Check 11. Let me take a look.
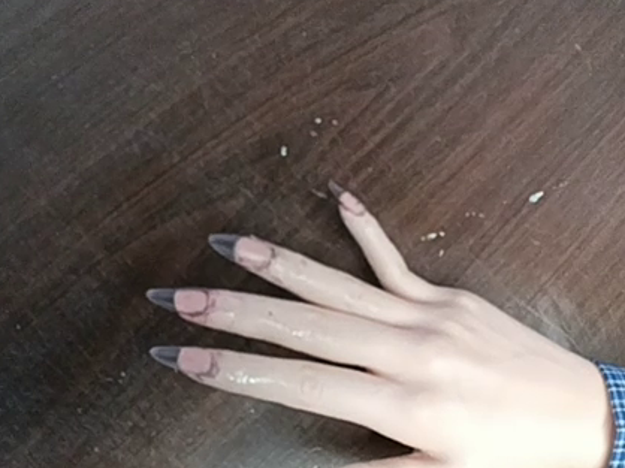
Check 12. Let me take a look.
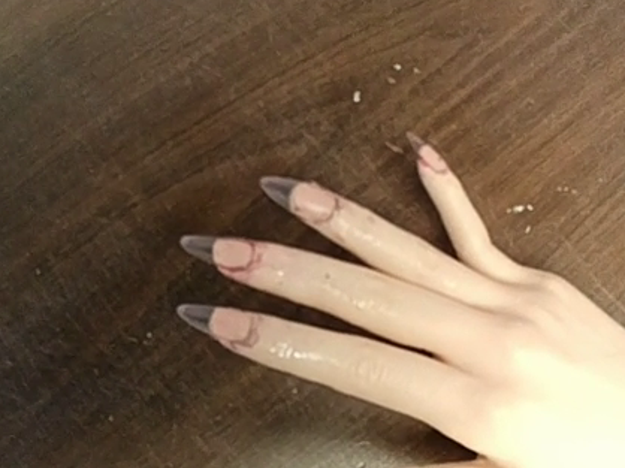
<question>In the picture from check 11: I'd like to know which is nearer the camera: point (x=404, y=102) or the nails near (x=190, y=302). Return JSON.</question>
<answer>{"result": "nails near (x=190, y=302)"}</answer>
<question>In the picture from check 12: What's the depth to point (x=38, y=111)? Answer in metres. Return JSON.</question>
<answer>{"result_m": 0.185}</answer>
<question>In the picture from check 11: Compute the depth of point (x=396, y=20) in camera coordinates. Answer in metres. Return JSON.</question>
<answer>{"result_m": 0.243}</answer>
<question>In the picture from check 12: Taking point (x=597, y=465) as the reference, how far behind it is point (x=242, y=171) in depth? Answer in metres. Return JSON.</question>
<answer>{"result_m": 0.050}</answer>
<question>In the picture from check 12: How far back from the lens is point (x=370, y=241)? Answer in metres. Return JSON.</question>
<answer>{"result_m": 0.150}</answer>
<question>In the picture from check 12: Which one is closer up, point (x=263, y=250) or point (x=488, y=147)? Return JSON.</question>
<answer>{"result": "point (x=263, y=250)"}</answer>
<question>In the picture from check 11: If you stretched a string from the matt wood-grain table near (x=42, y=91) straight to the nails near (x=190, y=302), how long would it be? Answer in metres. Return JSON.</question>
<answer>{"result_m": 0.135}</answer>
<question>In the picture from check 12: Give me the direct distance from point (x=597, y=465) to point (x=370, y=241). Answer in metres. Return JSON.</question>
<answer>{"result_m": 0.105}</answer>
